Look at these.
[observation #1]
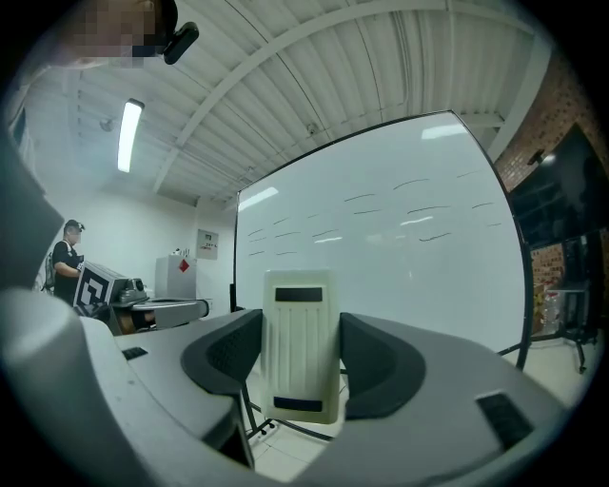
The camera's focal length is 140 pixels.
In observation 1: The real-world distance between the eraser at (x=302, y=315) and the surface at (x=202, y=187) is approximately 120.3 in.
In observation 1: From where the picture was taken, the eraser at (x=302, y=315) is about 3.4 in away.
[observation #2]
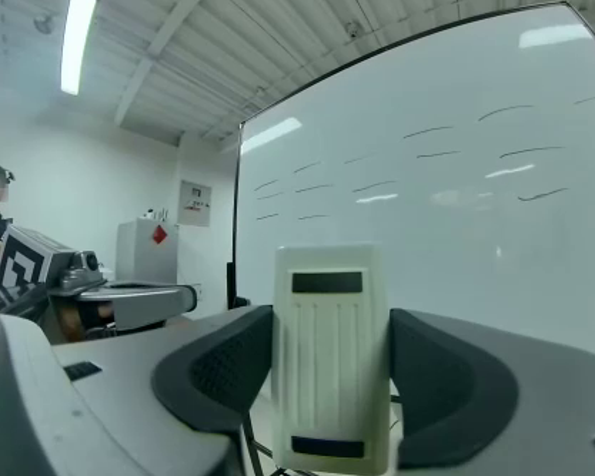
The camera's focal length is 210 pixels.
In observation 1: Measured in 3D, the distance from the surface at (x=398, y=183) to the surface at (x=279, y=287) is 19.7 in.
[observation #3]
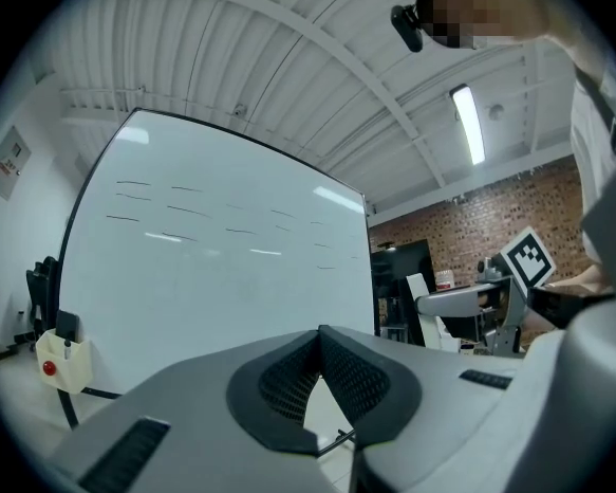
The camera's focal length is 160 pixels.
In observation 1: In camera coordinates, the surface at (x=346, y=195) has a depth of 19.2 in.
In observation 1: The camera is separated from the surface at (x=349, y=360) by 2.7 in.
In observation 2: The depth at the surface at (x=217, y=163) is 119.5 in.
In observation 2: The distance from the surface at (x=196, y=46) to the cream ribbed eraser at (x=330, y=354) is 88.5 in.
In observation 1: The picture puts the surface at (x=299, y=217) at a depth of 22.6 in.
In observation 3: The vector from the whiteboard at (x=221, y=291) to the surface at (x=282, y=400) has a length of 16.0 in.
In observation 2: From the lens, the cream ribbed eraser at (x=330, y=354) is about 3.4 in away.
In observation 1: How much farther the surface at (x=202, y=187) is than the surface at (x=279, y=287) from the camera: 84.4 in.
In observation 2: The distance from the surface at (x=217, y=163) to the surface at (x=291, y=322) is 132.4 in.
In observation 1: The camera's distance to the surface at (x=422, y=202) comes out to 14.1 in.
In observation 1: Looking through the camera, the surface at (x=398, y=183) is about 15.9 in away.
